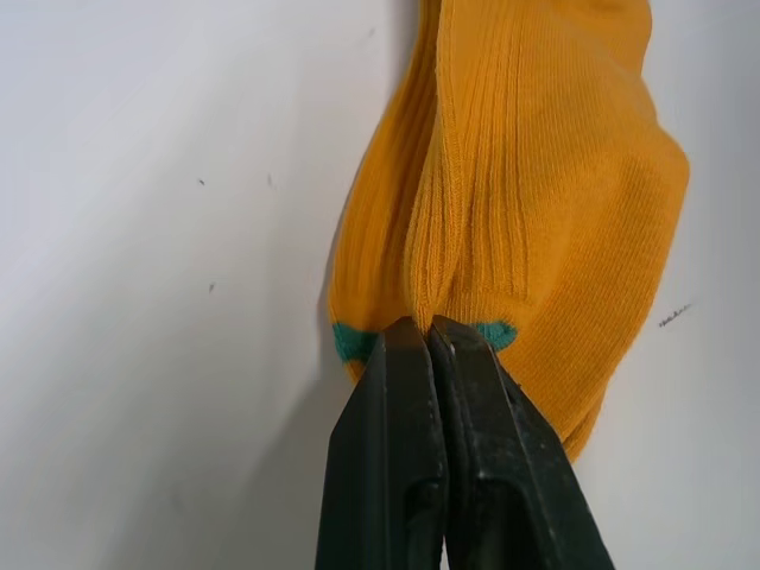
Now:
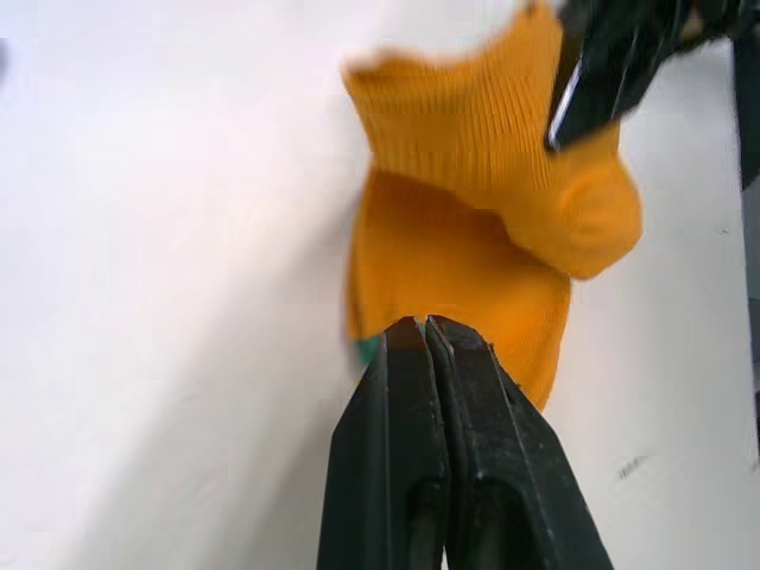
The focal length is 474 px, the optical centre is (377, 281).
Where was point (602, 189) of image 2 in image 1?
moved
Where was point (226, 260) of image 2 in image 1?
[212, 40]
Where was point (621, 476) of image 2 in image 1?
[661, 325]
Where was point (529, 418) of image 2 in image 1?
on the gripper
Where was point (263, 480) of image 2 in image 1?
[266, 296]
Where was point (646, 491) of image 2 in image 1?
[682, 341]
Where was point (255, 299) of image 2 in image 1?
[252, 90]
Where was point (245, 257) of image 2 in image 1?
[237, 39]
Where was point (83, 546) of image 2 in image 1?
[36, 357]
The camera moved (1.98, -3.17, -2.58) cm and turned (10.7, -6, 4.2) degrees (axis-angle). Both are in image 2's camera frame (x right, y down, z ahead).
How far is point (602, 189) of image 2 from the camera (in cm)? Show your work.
Same point in image 1: it moved, so can't triangulate
Depth: about 13.3 cm
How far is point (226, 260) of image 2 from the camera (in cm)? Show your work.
Same point in image 1: (212, 40)
Lens distortion: small
With the camera's turn undone = (212, 40) rotated by (-10.7, 6, -4.2) degrees = (263, 158)
Disparity in y = 158 - 260 = -102 px
Pixels from centre = 158 - 281 = -123 px
Depth = (focal length * move down - pixels from centre * move ahead) / disparity = (474 * (-3.17) - (-123) * (-2.58)) / (-102) = (-1502.58 - 317.34) / (-102) = -1819.92 / (-102) = 17.8 cm
